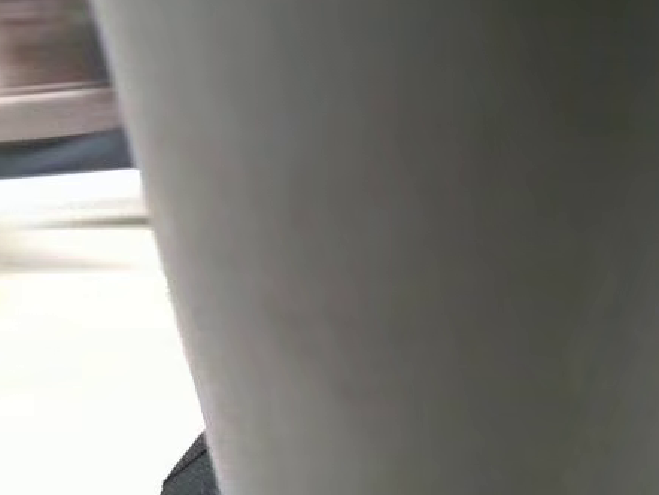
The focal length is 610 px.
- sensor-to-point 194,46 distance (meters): 0.041
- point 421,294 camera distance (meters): 0.042
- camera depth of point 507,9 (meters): 0.035
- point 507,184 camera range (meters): 0.038
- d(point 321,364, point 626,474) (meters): 0.028
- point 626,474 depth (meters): 0.048
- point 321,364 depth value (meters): 0.046
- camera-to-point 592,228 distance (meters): 0.039
